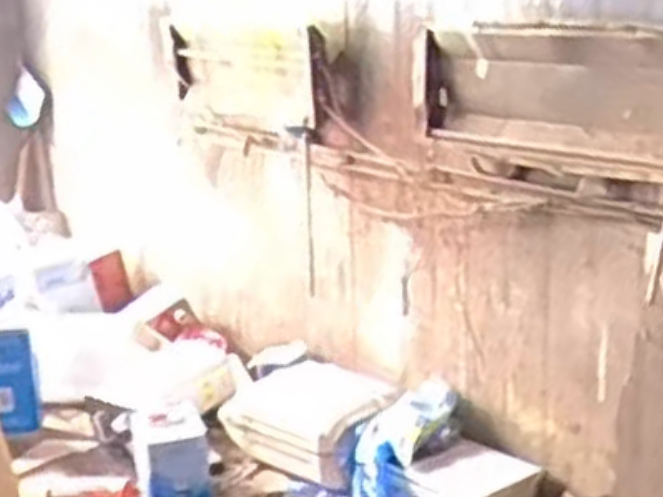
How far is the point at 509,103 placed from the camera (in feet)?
5.622

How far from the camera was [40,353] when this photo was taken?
2.488 m

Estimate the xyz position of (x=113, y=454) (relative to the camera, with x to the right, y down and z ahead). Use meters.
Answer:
(-0.427, 0.405, 2.264)

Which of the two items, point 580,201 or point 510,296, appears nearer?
point 580,201

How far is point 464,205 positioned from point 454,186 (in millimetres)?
38

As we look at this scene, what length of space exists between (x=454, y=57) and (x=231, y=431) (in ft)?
2.803

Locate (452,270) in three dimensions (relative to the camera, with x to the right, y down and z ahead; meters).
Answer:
(0.208, 0.037, 1.935)

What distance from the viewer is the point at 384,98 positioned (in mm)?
2052

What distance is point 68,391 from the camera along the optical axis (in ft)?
8.015

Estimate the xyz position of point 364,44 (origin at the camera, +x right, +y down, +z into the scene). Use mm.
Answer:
(61, -377, 2090)

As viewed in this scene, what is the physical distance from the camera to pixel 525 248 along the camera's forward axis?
1.773 metres

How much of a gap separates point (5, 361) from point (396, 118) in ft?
2.870

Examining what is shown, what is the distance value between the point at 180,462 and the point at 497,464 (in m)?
0.554

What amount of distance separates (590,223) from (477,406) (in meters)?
0.449

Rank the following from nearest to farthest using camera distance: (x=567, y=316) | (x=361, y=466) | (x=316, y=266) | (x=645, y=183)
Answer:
1. (x=645, y=183)
2. (x=567, y=316)
3. (x=361, y=466)
4. (x=316, y=266)

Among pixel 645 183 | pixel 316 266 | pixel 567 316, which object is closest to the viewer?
pixel 645 183

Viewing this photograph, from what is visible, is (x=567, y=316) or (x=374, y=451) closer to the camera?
(x=567, y=316)

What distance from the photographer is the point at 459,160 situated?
1825 millimetres

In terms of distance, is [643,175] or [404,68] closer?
[643,175]

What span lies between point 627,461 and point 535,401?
0.607ft

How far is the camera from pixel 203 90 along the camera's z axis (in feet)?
8.194

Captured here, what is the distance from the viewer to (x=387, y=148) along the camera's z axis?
6.748ft

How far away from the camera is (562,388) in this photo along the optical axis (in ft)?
5.795
